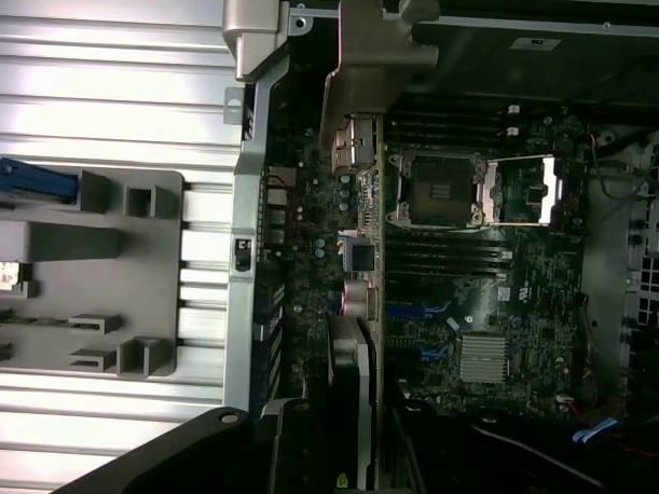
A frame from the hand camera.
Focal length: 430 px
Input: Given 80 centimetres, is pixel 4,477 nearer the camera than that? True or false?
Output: true
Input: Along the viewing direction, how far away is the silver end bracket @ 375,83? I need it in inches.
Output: 4.7 inches
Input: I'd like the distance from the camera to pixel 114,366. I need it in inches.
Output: 16.7 inches
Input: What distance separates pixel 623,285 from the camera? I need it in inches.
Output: 16.7 inches
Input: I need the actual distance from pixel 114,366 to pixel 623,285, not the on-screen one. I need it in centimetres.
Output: 51.9 centimetres
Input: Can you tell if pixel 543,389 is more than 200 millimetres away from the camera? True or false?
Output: true
